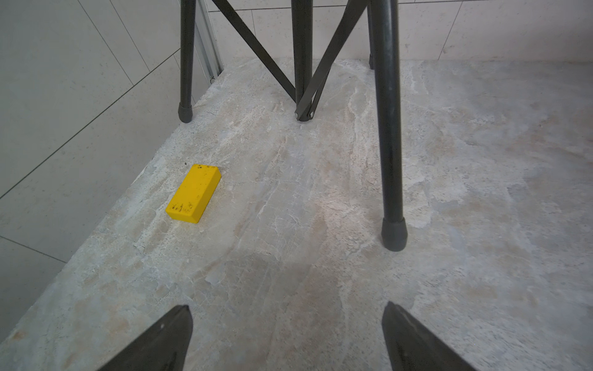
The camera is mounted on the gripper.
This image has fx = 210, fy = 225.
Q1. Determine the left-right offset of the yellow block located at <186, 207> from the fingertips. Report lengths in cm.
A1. 9.7cm left

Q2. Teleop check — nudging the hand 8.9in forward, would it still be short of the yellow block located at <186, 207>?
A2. no

